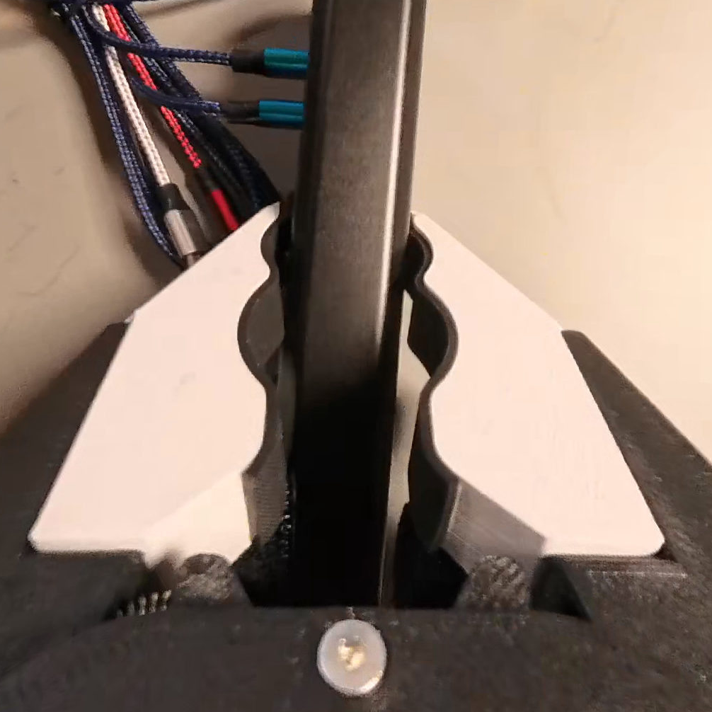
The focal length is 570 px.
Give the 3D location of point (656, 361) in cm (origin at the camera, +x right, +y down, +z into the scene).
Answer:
(8.0, 0.0, 15.5)

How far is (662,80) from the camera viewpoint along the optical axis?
149 mm

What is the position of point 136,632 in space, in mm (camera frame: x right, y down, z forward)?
(-20, 24, 57)

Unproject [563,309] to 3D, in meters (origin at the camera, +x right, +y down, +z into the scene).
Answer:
(0.057, -0.014, 0.158)

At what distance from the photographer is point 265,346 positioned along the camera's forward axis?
0.105 m

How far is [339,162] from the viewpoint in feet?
0.359

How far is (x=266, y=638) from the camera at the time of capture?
57 millimetres

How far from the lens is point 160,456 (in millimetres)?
76

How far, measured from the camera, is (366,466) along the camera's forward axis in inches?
4.71

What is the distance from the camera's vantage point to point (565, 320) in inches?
6.21

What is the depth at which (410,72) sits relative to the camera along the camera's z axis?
109mm

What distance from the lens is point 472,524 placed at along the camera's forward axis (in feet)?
0.242
